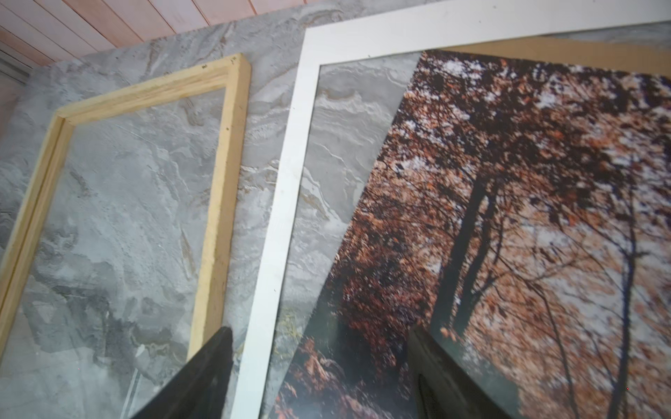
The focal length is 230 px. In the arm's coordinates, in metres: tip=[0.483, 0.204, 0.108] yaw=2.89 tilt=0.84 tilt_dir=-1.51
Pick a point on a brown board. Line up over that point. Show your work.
Brown board: pixel (544, 47)
Where the gripper would land: (356, 316)
Error right in the picture ≈ 0.154 m
Error up in the picture ≈ 0.176 m
Picture right, in the arm's axes = (cos(yaw), sin(yaw)) = (cos(2.89), sin(2.89)) = (-0.969, 0.249)
Picture up, in the arm's axes = (-sin(yaw), cos(yaw)) = (-0.249, -0.969)
Move = error right × picture right + error up × picture up = 0.154 × (-0.969, 0.249) + 0.176 × (-0.249, -0.969) = (-0.193, -0.132) m
Goal = tip + move = (0.483, 0.204) + (-0.193, -0.132) = (0.290, 0.072) m
Length of the move = √((-0.193)² + (-0.132)²) = 0.234 m
Lined up before moving (within 0.02 m)? 0.234 ≥ 0.02, so no
